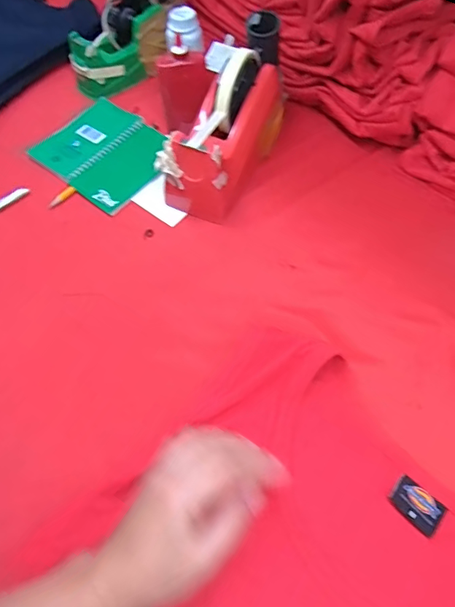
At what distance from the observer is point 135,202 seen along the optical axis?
54.6 cm

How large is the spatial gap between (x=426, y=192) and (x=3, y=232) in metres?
0.488

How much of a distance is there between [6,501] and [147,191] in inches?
13.93

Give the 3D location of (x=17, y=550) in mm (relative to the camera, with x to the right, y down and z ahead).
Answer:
(-162, 191, 360)

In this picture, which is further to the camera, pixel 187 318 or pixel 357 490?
pixel 187 318

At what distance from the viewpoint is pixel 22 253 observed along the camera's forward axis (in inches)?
20.06

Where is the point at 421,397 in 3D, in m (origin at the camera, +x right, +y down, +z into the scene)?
(0.171, 0.083, 0.409)

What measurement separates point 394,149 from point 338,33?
14.8 cm

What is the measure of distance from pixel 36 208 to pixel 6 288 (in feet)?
0.367

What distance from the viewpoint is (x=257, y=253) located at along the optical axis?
50.4 cm

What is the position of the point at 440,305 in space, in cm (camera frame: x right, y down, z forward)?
(21.6, 0.2, 46.9)

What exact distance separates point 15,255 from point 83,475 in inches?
10.17

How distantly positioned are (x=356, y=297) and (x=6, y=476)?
0.363m

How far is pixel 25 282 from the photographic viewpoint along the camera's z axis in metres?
0.494

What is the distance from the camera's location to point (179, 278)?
1.615ft

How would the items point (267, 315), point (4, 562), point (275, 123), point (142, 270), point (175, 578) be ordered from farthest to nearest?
1. point (275, 123)
2. point (142, 270)
3. point (267, 315)
4. point (4, 562)
5. point (175, 578)

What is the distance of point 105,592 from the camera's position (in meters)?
0.285

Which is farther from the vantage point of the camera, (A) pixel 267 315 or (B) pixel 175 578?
(A) pixel 267 315

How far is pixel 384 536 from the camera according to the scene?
359 mm

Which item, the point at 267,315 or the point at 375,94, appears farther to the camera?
the point at 375,94

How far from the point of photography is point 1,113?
2.067 ft

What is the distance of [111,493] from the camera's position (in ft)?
1.198

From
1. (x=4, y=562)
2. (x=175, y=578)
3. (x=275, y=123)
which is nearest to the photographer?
(x=175, y=578)
